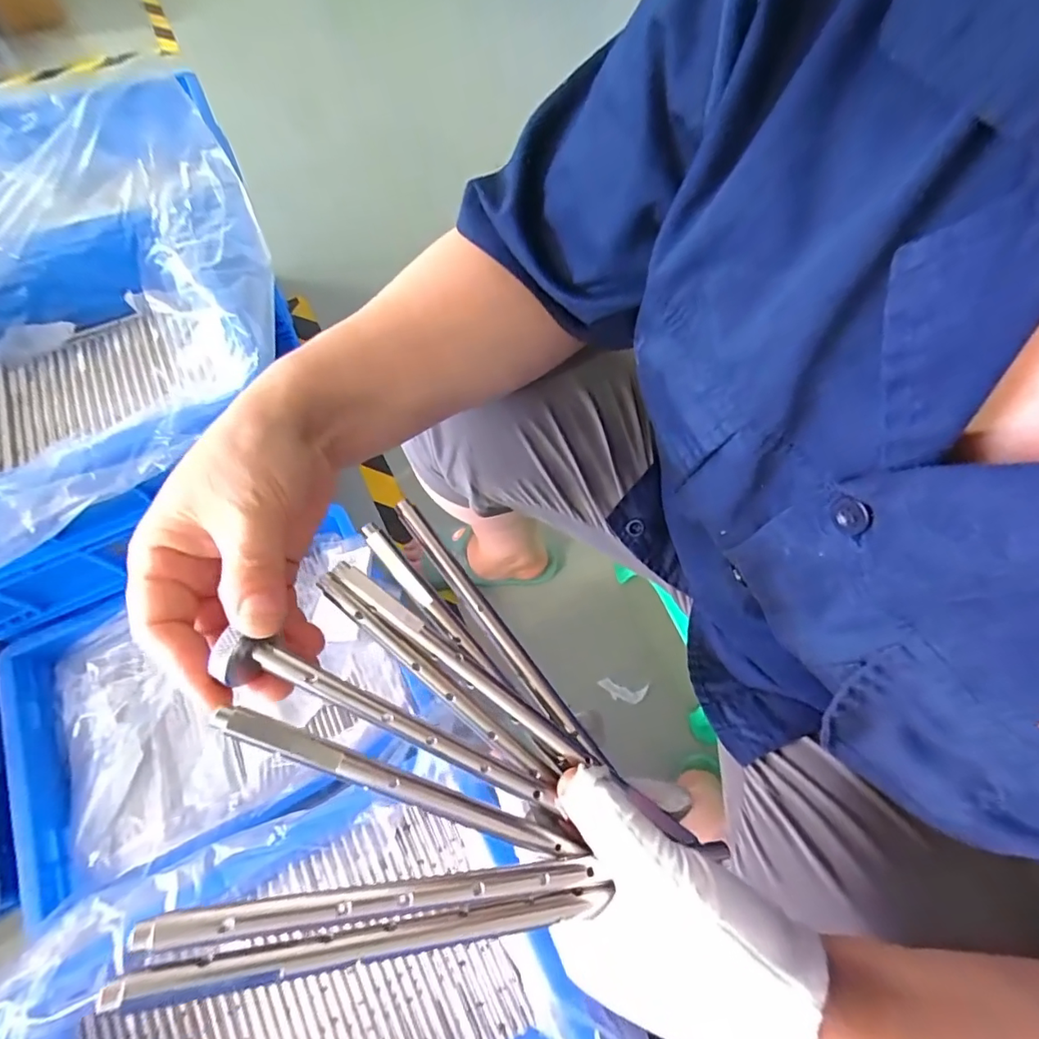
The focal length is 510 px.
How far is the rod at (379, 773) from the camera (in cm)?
18.2
